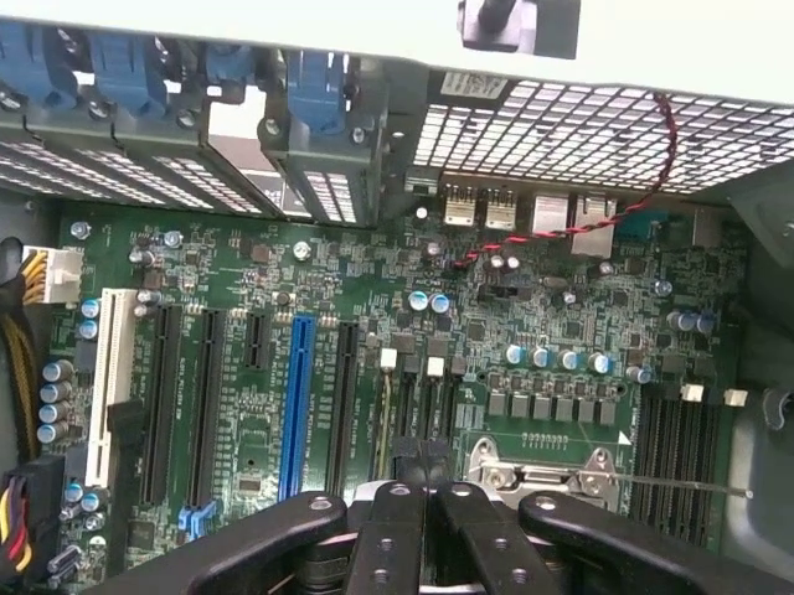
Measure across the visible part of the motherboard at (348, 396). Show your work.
Real size ≈ 29.9 cm
Edges: (69, 396), (729, 398)
Apparent size = sqrt((729 - 69)^2 + (398 - 396)^2) = 660 px
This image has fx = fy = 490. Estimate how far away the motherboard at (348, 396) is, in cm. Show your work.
Depth = focal length * real size / apparent size = 490 * 29.9 / 660 = 22.2 cm
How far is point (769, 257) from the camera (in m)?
0.221
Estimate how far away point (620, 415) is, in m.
0.230
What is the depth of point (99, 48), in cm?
9.9
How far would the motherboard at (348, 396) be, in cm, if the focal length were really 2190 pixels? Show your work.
Depth = focal length * real size / apparent size = 2190 * 29.9 / 660 = 99.2 cm
